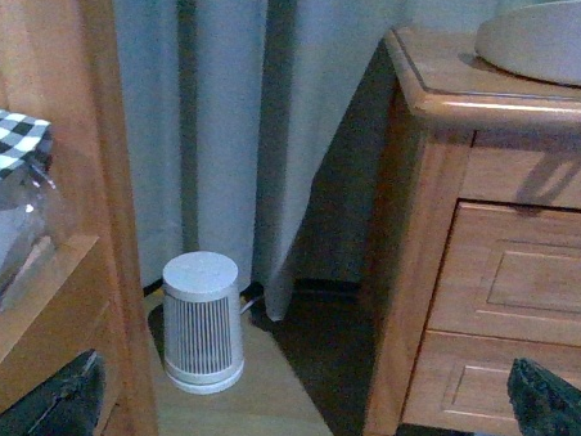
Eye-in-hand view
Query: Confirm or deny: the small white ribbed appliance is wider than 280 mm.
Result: no
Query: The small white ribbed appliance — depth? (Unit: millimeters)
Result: 761
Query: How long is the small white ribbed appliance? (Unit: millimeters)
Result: 226
